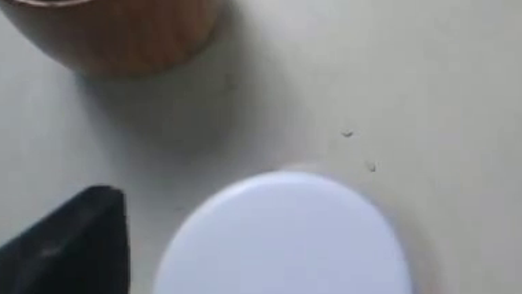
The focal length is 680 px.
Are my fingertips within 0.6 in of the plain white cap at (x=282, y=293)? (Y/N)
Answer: N.
